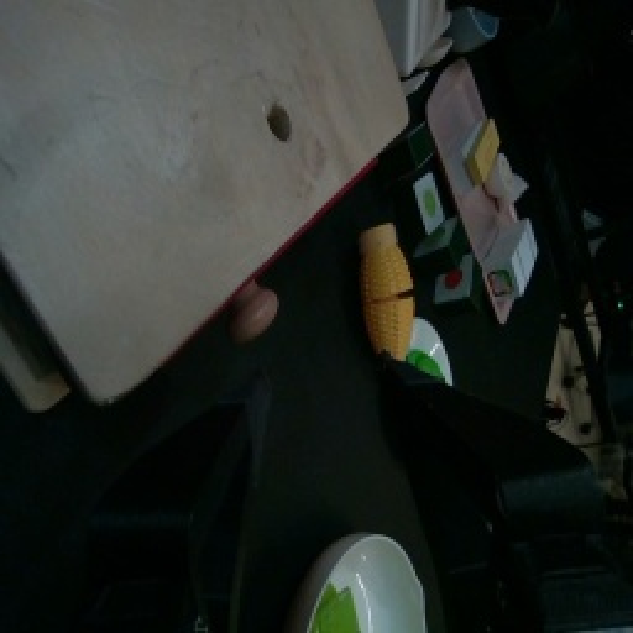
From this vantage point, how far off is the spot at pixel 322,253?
It's about 27 cm away.
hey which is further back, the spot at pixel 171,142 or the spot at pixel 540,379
The spot at pixel 540,379.
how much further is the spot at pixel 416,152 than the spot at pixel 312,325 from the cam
5 cm.
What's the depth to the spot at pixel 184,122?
The camera is 9 cm from the spot at pixel 184,122.
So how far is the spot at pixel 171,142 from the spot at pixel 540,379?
About 58 cm.
